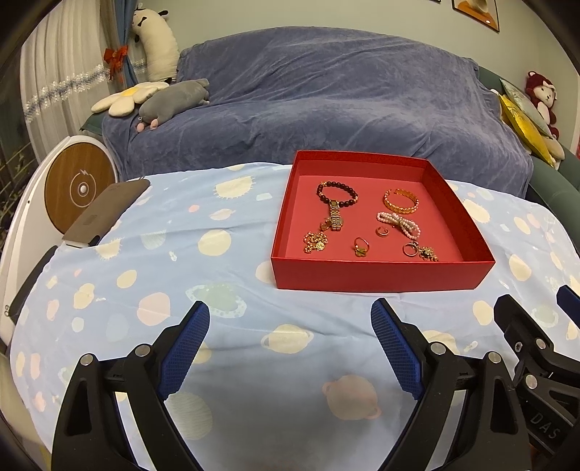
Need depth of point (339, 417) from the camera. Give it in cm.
13.4
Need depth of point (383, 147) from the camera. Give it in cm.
72.2
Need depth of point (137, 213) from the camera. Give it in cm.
34.3
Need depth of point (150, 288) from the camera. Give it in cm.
22.8
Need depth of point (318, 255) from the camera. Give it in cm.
25.6
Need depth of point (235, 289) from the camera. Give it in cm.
22.6
